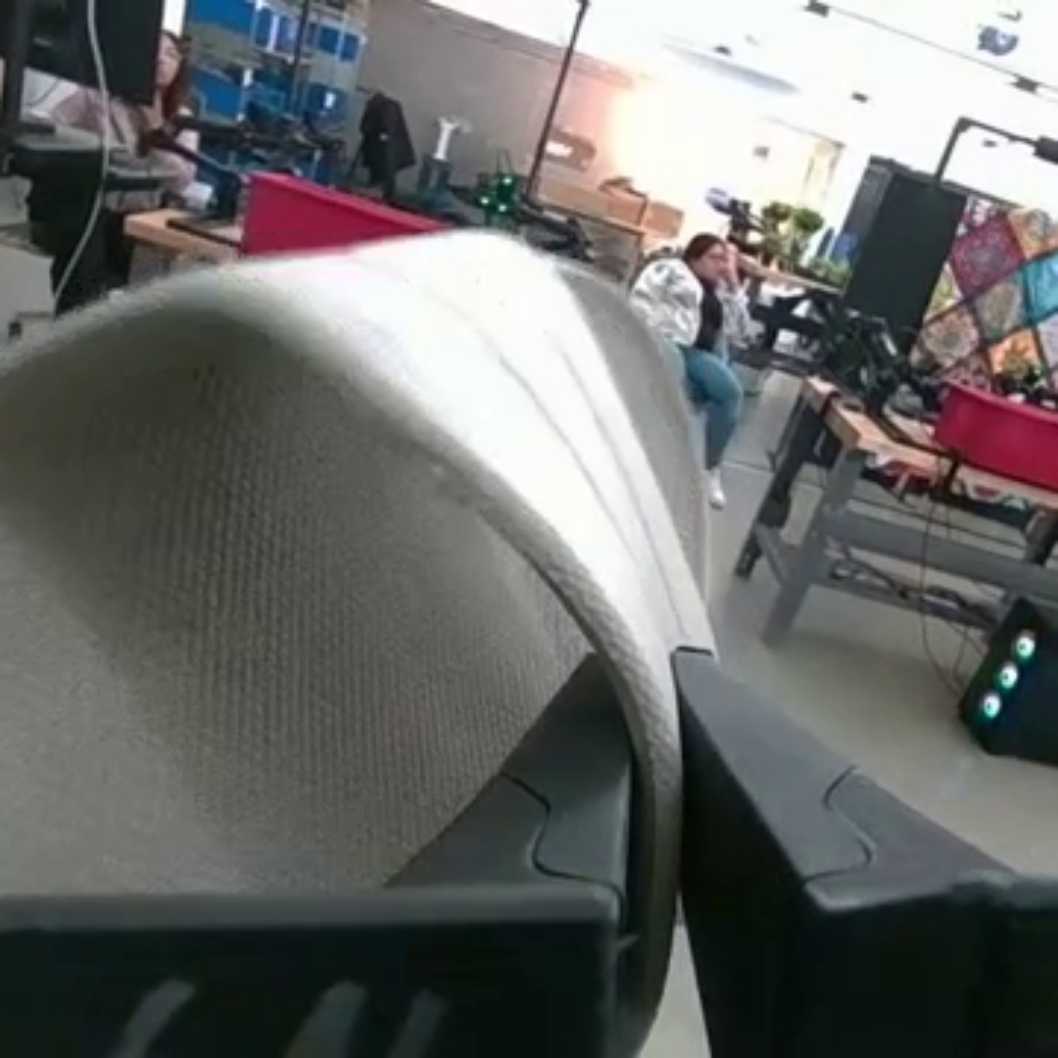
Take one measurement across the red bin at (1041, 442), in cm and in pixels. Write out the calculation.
Actual size ~ 19.1 cm
Edges: (1029, 482), (1052, 413)
Size in pixels = sqrt((1052 - 1029)**2 + (482 - 413)**2) = 73 px
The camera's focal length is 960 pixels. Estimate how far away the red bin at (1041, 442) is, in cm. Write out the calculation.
Distance = focal length * actual size / size in pixels = 960 * 19.1 / 73 = 251.2 cm
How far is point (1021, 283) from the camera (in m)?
3.085
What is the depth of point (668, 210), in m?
4.671
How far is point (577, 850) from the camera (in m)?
0.063
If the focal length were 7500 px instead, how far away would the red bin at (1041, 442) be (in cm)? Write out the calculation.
Distance = focal length * actual size / size in pixels = 7500 * 19.1 / 73 = 1962.3 cm
